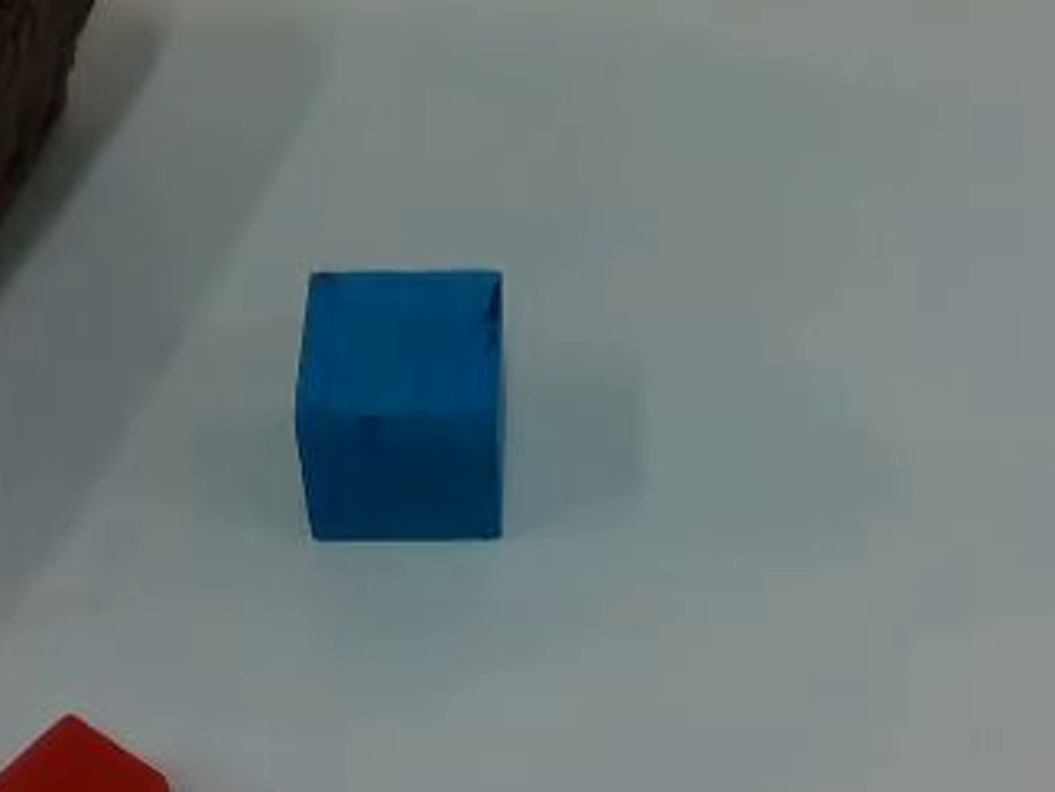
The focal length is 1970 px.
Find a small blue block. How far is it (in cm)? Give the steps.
Position in the image: (400, 387)
Endpoints: (399, 274), (399, 540)
Span in the image = 540 - 274 = 266 px
Real span: about 6.8 cm
Depth = focal length * real span / span in the image = 1970 * 6.8 / 266 = 50.4 cm
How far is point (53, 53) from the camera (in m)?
0.564
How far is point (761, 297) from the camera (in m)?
0.568
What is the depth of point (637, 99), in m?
0.627
